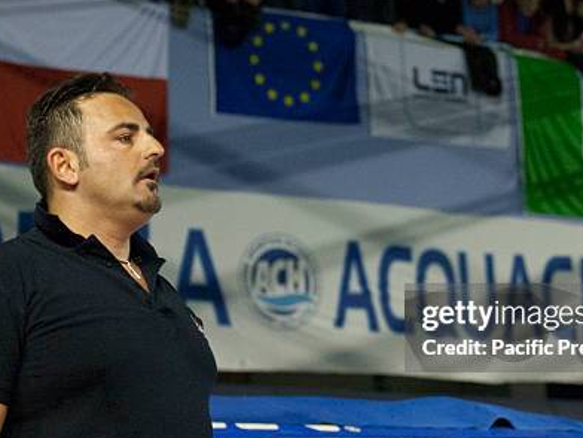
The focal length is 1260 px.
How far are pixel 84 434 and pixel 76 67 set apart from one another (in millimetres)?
6056

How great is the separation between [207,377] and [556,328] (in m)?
7.79

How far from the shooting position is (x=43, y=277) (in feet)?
6.95

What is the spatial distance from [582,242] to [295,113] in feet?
9.05

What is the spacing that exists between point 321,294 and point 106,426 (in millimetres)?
6503

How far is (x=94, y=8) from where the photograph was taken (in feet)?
26.4

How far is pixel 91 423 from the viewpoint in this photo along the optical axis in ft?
6.77

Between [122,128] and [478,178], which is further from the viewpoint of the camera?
[478,178]

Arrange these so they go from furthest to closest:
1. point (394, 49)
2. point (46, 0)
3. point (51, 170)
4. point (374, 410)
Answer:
point (394, 49), point (46, 0), point (374, 410), point (51, 170)

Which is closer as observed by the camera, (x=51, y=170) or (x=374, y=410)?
(x=51, y=170)

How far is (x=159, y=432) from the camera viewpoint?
2.11 m

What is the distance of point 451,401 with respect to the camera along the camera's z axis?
5056 millimetres

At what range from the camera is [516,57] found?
32.5 ft

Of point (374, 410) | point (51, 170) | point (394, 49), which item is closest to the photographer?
point (51, 170)

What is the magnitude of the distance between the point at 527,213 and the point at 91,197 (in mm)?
7762

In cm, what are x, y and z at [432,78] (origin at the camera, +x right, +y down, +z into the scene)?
(105, -105, 941)

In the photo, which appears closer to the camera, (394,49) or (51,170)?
(51,170)

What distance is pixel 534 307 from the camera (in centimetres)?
945

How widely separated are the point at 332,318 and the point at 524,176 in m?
2.18

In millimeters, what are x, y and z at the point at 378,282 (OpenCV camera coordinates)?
(610, 443, 8845)

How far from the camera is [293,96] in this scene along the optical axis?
8695 millimetres

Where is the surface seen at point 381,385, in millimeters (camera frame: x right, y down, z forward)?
(663, 1222, 9284)

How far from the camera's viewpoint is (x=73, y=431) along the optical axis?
6.73 feet
